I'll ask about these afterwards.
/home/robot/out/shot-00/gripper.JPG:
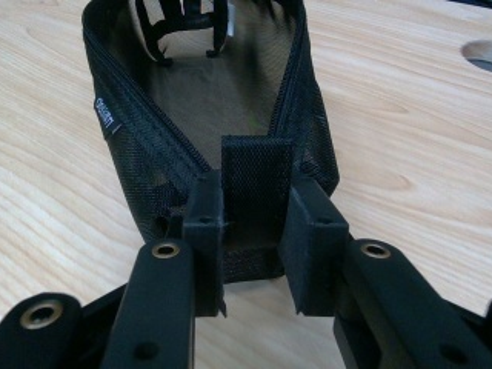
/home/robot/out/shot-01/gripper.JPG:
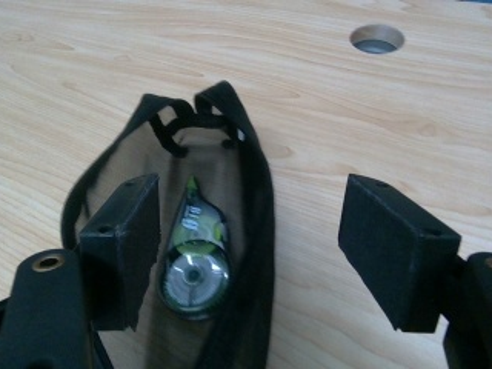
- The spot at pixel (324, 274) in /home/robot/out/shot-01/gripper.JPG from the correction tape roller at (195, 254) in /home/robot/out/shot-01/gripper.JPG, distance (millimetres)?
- 80 millimetres
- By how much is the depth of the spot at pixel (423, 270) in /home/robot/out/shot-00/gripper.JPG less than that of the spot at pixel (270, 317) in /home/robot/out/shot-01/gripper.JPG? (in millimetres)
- 35 millimetres
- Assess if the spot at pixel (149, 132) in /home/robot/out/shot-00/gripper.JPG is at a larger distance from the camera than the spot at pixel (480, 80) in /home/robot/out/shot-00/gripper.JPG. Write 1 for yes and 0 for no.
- 0
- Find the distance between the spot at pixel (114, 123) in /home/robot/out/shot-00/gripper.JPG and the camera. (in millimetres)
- 117 millimetres
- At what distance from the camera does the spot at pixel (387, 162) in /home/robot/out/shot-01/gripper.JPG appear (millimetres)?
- 254 millimetres
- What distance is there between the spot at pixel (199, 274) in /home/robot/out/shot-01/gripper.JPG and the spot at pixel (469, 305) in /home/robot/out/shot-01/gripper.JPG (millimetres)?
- 154 millimetres
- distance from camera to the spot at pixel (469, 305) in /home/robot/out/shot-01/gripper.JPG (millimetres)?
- 65 millimetres
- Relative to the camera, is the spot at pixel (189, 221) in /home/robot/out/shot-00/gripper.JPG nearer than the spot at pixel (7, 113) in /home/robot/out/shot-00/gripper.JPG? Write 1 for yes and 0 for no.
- 1
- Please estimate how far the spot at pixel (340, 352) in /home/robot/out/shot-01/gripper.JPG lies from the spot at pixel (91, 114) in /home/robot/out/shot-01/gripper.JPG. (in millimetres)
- 284 millimetres
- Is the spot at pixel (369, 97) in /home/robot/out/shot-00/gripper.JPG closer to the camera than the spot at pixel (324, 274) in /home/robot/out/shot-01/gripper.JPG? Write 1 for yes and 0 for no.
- 0
